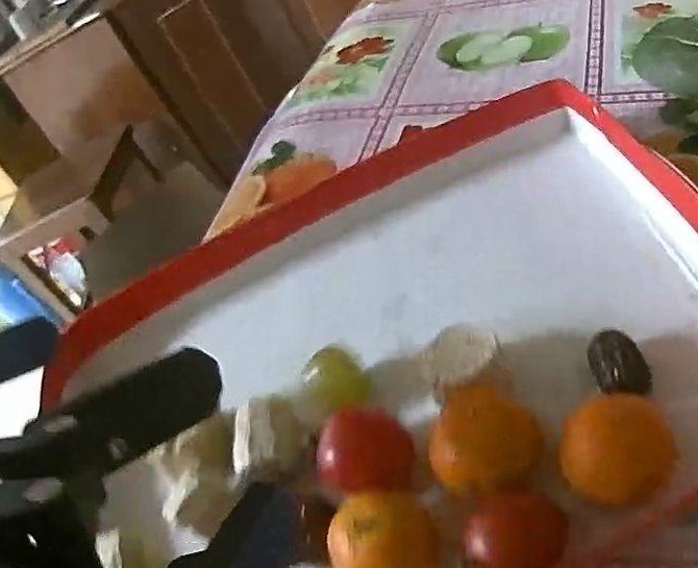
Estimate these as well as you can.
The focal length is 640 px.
**How far is point 184,55 from where the picture was taken?
1) 30.7 inches
2) 50.7 inches
3) 138.8 inches
4) 83.9 inches**
2

**Let me know the depth of point 442,44.
1) 15.9 inches
2) 71.9 inches
3) 152.6 inches
4) 33.9 inches**
1

**What's the range from the camera to point 547,172?
1) 1.3 inches
2) 11.3 inches
3) 2.6 inches
4) 5.5 inches**
2

**Need depth of point 590,319 from the camera.
1) 18.7 inches
2) 9.1 inches**
2

**Estimate the camera's range to point 370,337.
1) 10.5 inches
2) 6.7 inches
3) 16.6 inches**
1

**Tell which is farther away: point 565,492 or point 132,46.
1) point 132,46
2) point 565,492**
1

